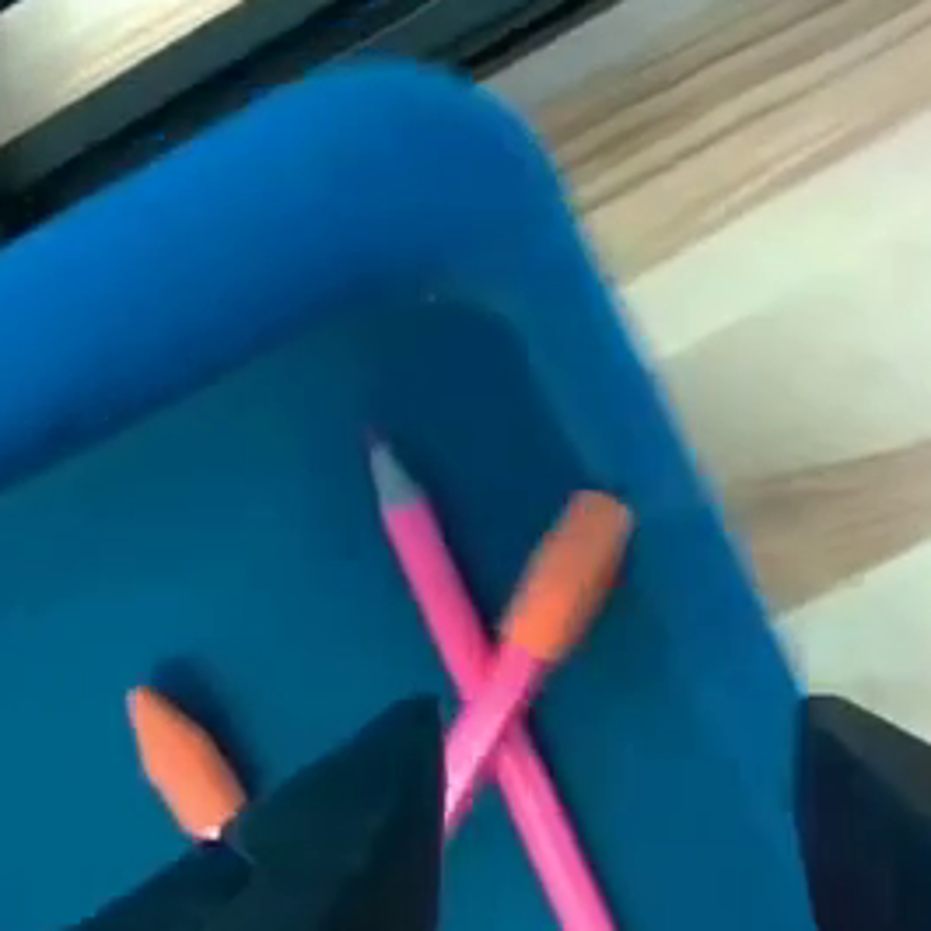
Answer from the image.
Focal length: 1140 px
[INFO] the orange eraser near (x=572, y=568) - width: 1.3 cm
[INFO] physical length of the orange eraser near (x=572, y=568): 2.6 cm
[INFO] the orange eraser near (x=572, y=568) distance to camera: 16.9 cm
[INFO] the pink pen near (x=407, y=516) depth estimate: 17.6 cm
